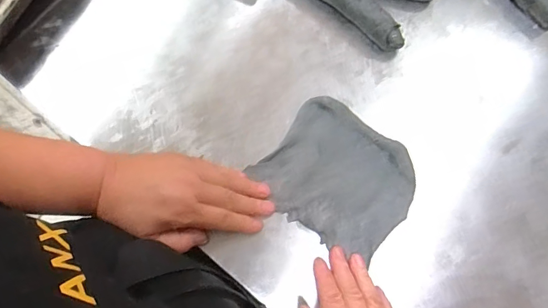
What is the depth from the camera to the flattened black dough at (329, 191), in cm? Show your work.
Opposite edges: (286, 132), (405, 219)
True span across the view ≈ 13.8 cm
Span in pixels = √((405 − 286)² + (219 − 132)²) = 147 px
Focal length ≈ 430 px
Distance = focal length × true span ÷ span in pixels = 430 × 13.8 ÷ 147 = 40.4 cm
